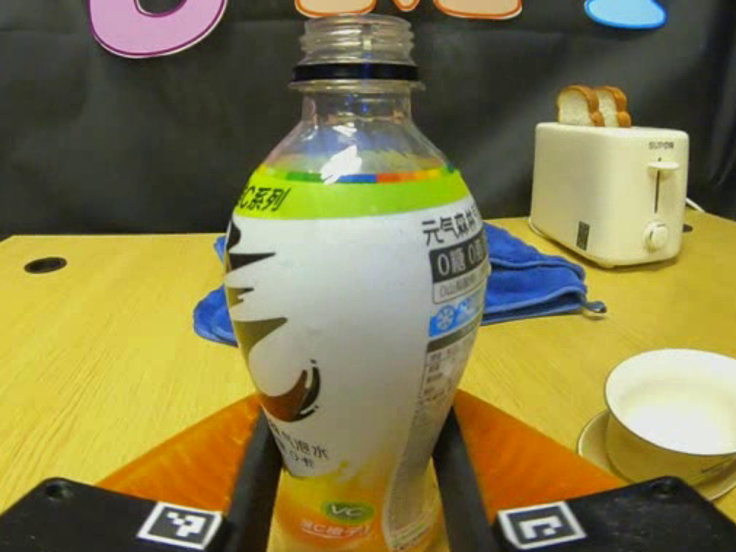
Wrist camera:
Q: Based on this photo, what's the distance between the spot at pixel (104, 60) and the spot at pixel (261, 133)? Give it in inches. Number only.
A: 9.2
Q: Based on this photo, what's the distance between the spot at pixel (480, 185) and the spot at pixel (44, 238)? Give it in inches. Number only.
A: 22.6
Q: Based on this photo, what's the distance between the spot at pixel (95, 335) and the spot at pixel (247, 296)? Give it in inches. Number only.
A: 10.3
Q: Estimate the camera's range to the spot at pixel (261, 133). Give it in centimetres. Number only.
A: 52.7
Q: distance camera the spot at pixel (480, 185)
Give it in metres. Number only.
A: 0.591
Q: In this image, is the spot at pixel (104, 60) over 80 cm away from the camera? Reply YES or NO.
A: NO
